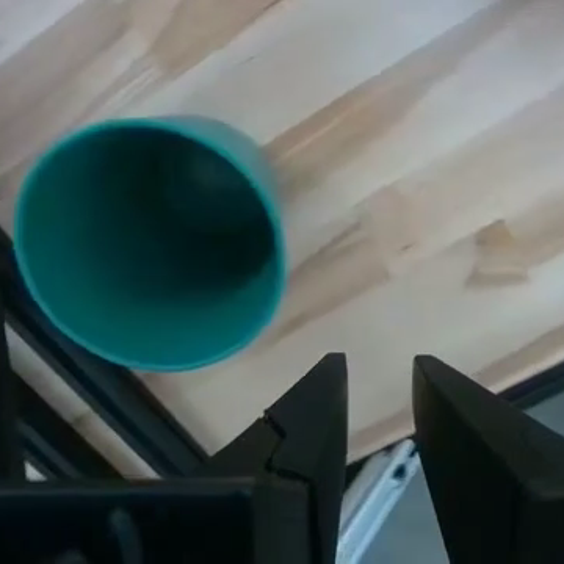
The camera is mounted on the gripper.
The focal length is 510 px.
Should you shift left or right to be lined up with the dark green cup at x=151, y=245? left
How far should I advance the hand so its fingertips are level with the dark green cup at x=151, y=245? about 4.5 inches
